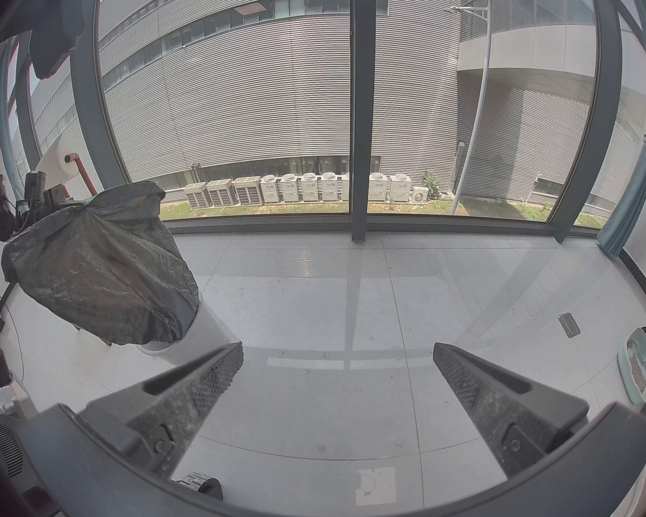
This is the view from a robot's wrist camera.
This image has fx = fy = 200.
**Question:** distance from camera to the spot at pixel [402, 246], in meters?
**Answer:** Approximately 0.434 m.

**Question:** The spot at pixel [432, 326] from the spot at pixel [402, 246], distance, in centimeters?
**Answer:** Estimated: 20.0 cm.

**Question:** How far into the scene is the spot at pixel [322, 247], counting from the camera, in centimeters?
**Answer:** Looks like 44.6 cm.

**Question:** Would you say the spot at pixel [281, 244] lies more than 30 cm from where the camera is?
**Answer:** yes

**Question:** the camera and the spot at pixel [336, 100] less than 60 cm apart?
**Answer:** yes

